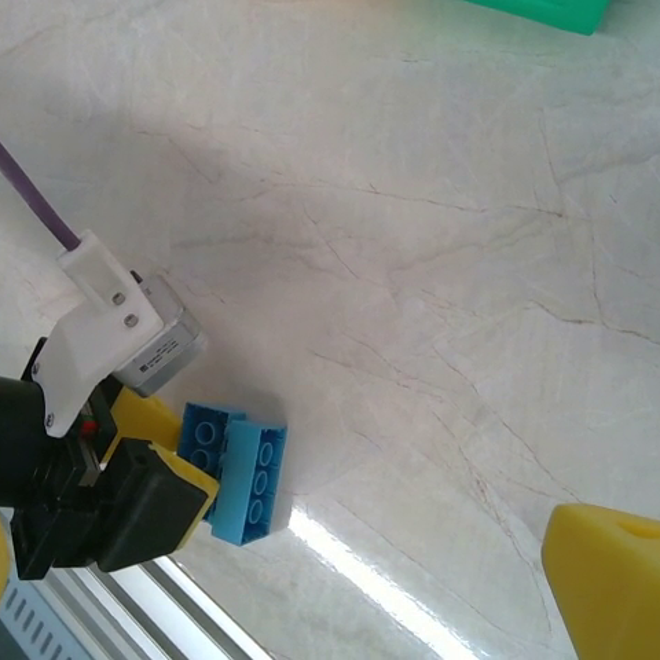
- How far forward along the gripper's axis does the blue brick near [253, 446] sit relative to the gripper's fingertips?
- 0.163 m
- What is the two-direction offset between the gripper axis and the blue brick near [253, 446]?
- left by 0.008 m and down by 0.109 m
